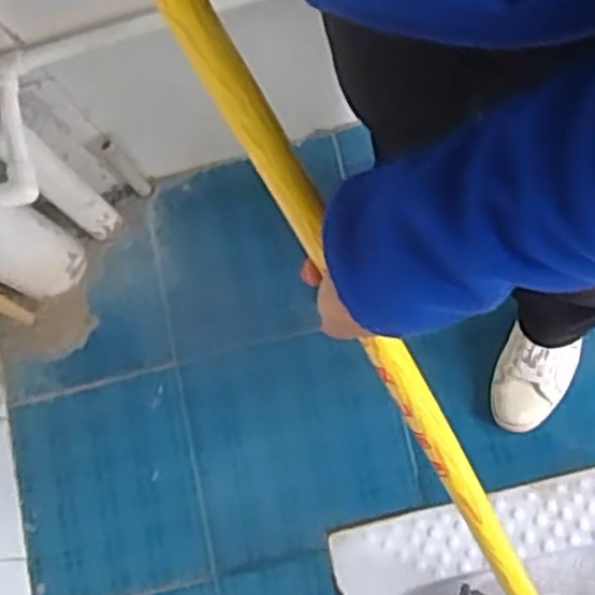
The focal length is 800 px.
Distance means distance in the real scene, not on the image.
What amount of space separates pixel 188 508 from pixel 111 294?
1.118 feet

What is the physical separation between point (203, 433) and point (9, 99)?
0.50 meters

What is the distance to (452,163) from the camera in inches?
14.88

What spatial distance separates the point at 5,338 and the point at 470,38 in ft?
3.31

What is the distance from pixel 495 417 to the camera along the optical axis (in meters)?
1.05

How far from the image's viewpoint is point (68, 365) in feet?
3.97

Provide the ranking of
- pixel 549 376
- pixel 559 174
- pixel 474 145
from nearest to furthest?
pixel 559 174 < pixel 474 145 < pixel 549 376

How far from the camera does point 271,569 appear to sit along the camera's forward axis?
1.09 meters

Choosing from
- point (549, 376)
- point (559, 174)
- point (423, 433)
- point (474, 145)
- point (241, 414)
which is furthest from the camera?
point (241, 414)

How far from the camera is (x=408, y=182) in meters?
0.39

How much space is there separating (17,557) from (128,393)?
26.7 cm

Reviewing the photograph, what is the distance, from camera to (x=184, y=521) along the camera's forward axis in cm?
112.6

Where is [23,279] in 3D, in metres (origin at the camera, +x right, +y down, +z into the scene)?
(-0.380, -0.022, 1.185)

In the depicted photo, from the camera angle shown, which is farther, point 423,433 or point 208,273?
point 208,273

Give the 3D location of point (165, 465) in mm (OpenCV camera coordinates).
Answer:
(-183, 240, 1152)

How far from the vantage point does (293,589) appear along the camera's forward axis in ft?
3.54

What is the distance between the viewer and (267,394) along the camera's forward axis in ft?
3.79

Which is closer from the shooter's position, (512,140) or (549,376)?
(512,140)

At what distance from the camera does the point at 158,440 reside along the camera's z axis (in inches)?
45.82

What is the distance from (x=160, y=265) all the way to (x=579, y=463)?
2.203 ft

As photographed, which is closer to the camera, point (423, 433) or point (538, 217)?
point (538, 217)

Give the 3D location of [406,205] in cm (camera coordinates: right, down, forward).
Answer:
(5.4, -4.4, 38.7)

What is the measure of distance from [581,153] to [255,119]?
19.2 cm
